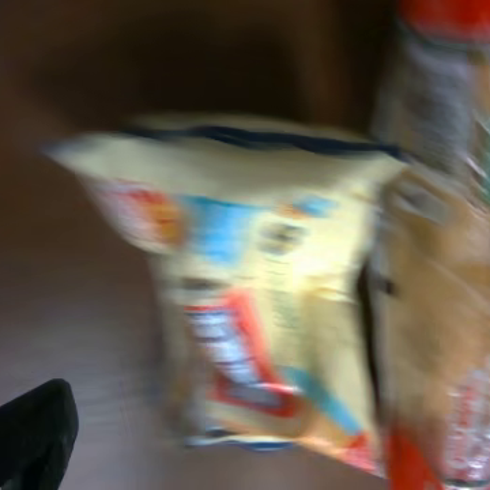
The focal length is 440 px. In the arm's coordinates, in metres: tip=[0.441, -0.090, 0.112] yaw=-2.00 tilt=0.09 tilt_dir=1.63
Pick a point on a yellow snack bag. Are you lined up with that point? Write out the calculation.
Yellow snack bag: at (252, 272)
Spot straight below the gripper: (312, 201)
Offset right in the picture ≈ -0.019 m
Offset up in the picture ≈ -0.009 m
Picture right, in the arm's axes = (cos(yaw), sin(yaw)) = (cos(-2.00), sin(-2.00)) = (-0.416, -0.909)
Picture up, in the arm's axes = (-sin(yaw), cos(yaw)) = (0.909, -0.416)
Move = offset right × picture right + offset up × picture up = -0.019 × (-0.416, -0.909) + (-0.009) × (0.909, -0.416) = (0.000, 0.021) m
New position = tip + move = (0.441, -0.090) + (0.000, 0.021) = (0.441, -0.069) m
Length of the move = √(0.000² + 0.021²) = 0.021 m
Lined up (within 0.02 m)? 0.021 ≥ 0.02, so no
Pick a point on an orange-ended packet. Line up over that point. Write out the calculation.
Orange-ended packet: at (483, 245)
Spot straight below the gripper: (312, 201)
Offset right in the picture ≈ 0.055 m
Offset up in the picture ≈ 0.011 m (as if seen from straight overhead; perspective puts the point's pixel below the landing spot)
Picture right, in the arm's axes = (cos(yaw), sin(yaw)) = (cos(-2.00), sin(-2.00)) = (-0.416, -0.909)
Picture up, in the arm's axes = (-sin(yaw), cos(yaw)) = (0.909, -0.416)
Move = offset right × picture right + offset up × picture up = 0.055 × (-0.416, -0.909) + 0.011 × (0.909, -0.416) = (-0.013, -0.055) m
New position = tip + move = (0.441, -0.090) + (-0.013, -0.055) = (0.428, -0.145) m
Length of the move = √((-0.013)² + (-0.055)²) = 0.057 m
Lined up to begin with (within 0.02 m)? 0.057 ≥ 0.02, so no
